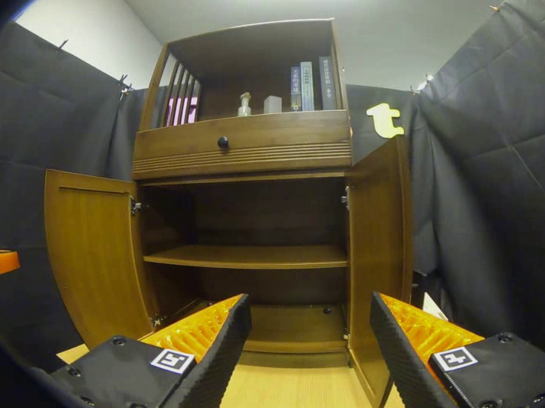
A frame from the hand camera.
Q1. Can you tell how much farther the camera is from the point at (403, 128) than from the shoe cabinet at (247, 150) in mm?
A1. 681 millimeters

Q2. Does the point at (415, 70) sit beyond the 3000 millimeters mark from the camera?
A2. nope

Q3. Which object, the point at (327, 208) or the point at (169, 274), has more distance to the camera?
A3. the point at (327, 208)

Q4. What's the depth of the point at (247, 12) in this frame in mm?
A4. 1542 millimeters

Q5. nearer the camera? the point at (473, 261) or the point at (375, 190)
A5. the point at (375, 190)

Q6. Roughly how far is the shoe cabinet at (247, 150) from the point at (327, 208) in the actual scene in mm?
A6. 392 millimeters

